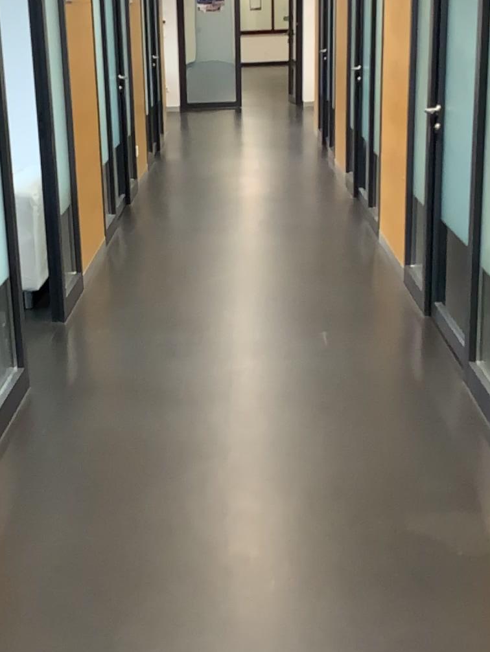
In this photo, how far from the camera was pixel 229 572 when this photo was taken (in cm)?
290

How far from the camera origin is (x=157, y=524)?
316cm

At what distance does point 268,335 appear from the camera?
4.88m

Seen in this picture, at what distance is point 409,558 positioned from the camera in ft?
9.69

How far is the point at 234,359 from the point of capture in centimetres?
458

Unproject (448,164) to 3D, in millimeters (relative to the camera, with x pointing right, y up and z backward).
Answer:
(840, 667, -4293)

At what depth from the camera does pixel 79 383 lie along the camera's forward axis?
4.34 m

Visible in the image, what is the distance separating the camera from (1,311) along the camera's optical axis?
13.9ft

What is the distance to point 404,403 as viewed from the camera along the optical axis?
405cm

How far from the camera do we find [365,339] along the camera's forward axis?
4.80 m
